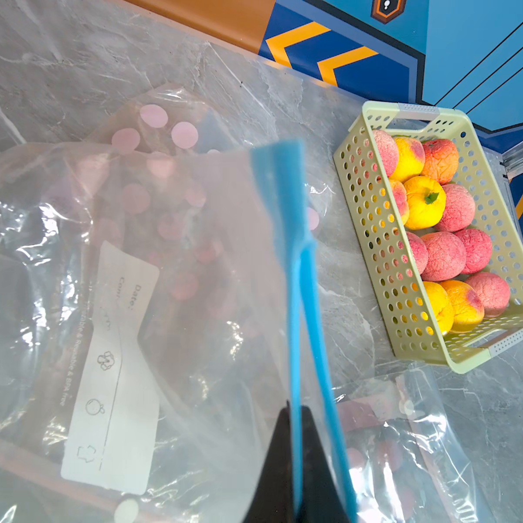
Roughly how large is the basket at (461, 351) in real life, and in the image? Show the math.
Real size: about 29.9 cm
Opposite edges: (380, 102), (483, 362)
Size in pixels = sqrt((483 - 380)^2 + (362 - 102)^2) = 280 px
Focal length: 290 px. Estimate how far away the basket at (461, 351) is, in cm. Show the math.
Distance = focal length * real size / size in pixels = 290 * 29.9 / 280 = 31.0 cm
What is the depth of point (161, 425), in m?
0.242
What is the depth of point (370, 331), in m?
0.360
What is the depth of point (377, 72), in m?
0.467
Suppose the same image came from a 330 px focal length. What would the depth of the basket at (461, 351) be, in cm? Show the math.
Distance = focal length * real size / size in pixels = 330 * 29.9 / 280 = 35.2 cm
